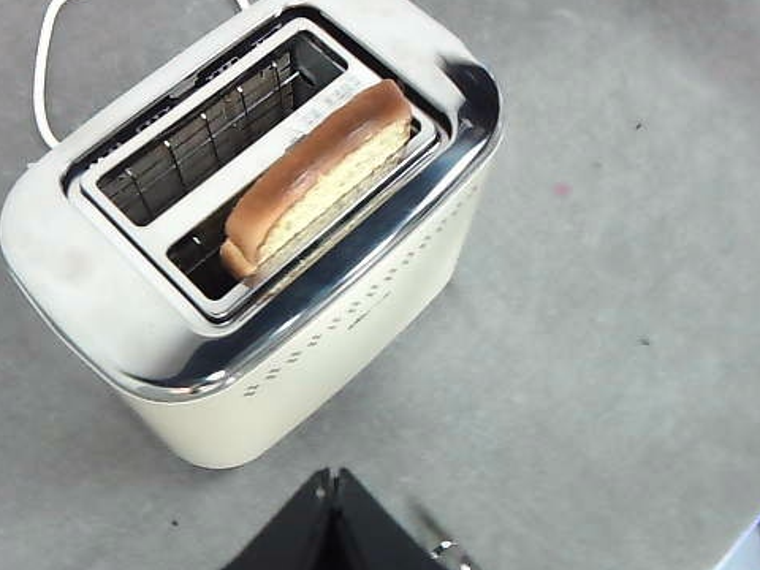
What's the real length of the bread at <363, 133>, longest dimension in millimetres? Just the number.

108

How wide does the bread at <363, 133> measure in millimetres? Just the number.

32

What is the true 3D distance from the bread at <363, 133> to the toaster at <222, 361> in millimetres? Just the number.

119

